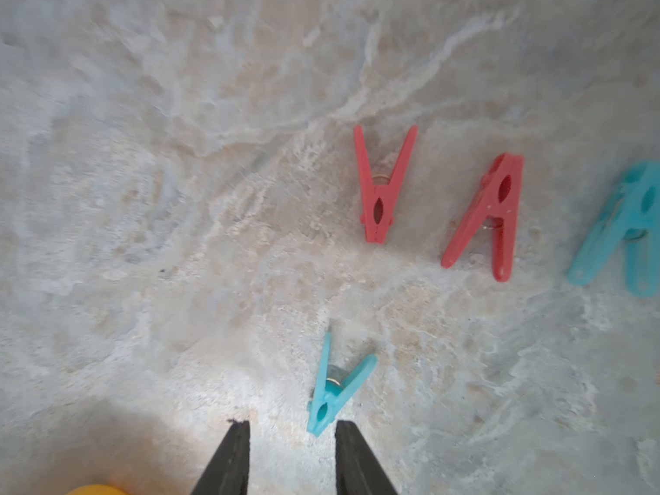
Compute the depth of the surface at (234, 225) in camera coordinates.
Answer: Approximately 0.17 m.
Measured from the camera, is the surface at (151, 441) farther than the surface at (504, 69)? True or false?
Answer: true
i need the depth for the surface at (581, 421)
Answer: Somewhere near 0.17 m.
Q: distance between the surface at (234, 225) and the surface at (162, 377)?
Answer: I get 0.11 m.
